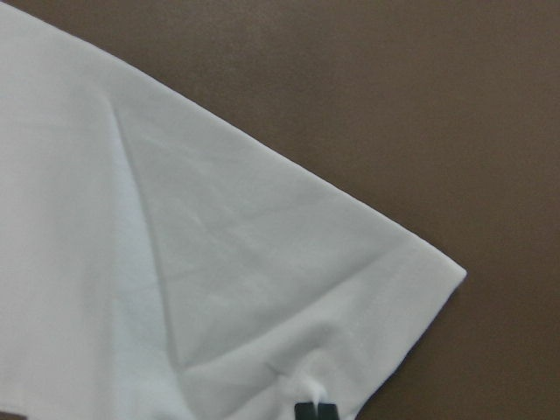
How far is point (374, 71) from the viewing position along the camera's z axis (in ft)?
0.577

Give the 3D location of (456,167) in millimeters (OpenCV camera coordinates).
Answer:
(75, -18, 172)

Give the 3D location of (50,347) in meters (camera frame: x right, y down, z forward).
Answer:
(-0.092, 0.056, 0.161)

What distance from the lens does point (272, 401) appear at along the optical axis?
0.523ft

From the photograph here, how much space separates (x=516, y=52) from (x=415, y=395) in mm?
153

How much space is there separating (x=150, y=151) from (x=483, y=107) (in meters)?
0.144

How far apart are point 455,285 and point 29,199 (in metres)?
0.179

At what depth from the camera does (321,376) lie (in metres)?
0.160

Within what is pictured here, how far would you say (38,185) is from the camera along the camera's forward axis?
0.167 meters

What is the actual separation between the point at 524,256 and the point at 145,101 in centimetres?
17.2

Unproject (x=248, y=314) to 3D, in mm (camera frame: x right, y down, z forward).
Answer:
(-13, 43, 163)

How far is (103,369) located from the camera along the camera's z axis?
0.160m

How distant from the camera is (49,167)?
168 millimetres

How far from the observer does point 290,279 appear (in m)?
0.165

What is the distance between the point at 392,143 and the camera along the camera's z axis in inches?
6.80

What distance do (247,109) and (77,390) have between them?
0.133 m

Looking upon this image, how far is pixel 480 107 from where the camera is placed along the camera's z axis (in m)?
0.175

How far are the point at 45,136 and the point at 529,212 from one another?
0.207m
